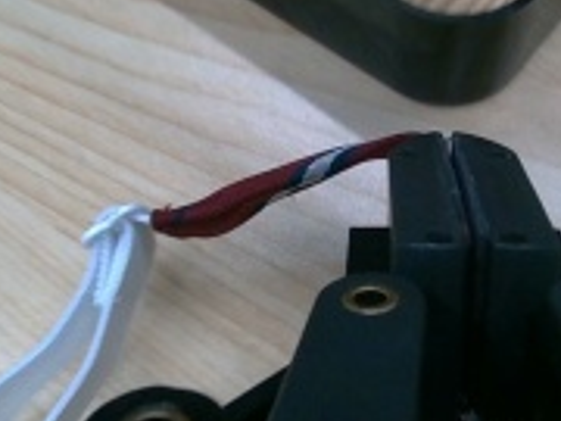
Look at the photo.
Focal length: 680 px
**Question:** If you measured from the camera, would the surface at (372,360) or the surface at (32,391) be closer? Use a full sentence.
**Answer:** Of the surface at (372,360) and the surface at (32,391), the camera is closer to the surface at (372,360).

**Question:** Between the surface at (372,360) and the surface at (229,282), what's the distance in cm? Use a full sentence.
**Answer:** The Euclidean distance from the surface at (372,360) to the surface at (229,282) measures 7.4 cm.

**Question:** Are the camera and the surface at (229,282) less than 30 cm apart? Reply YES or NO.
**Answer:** YES

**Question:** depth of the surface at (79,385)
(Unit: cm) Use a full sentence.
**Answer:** The estimated depth of the surface at (79,385) from the camera is 12.9 cm.

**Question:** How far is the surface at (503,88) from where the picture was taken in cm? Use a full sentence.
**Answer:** The range from the camera to the surface at (503,88) is 14.4 cm.

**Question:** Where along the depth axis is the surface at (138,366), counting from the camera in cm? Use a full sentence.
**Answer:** Along the camera's viewing axis, the surface at (138,366) is 13.2 cm out.

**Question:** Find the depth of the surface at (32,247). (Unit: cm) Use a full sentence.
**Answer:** The camera depth at the surface at (32,247) is 14.5 cm.

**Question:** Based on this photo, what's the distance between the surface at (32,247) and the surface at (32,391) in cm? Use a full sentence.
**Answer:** The direct distance between the surface at (32,247) and the surface at (32,391) works out to 2.8 cm.

